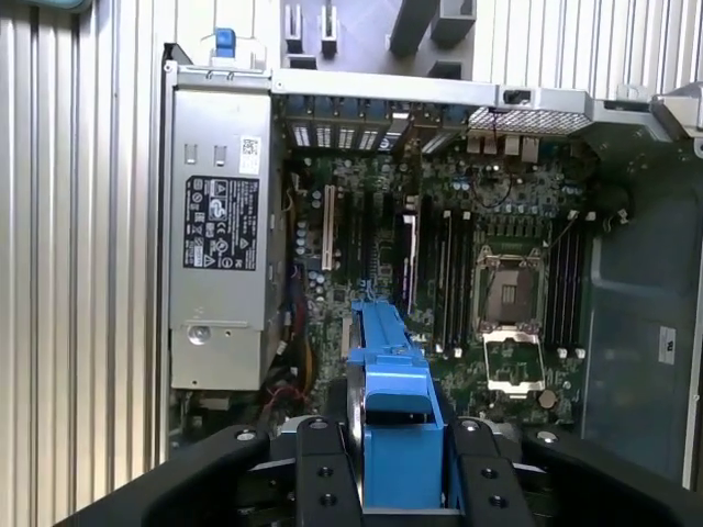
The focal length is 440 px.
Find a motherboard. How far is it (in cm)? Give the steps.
Pixel: (465, 236)
Edge pixels: (294, 270), (579, 284)
Apparent size = √((579 − 294)² + (284 − 270)²) = 285 px
True size ≈ 30.6 cm
Distance from the camera = focal length × true size / apparent size = 440 × 30.6 / 285 = 47.2 cm
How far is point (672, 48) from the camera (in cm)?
48.5
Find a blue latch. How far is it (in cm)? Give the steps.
Pixel: (225, 38)
Edge pixels: (225, 29), (225, 56)
Apparent size = 56 − 29 = 27 px
True size ≈ 1.8 cm
Distance from the camera = focal length × true size / apparent size = 440 × 1.8 / 27 = 29.3 cm
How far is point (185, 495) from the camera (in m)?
0.09
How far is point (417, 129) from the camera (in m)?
0.35
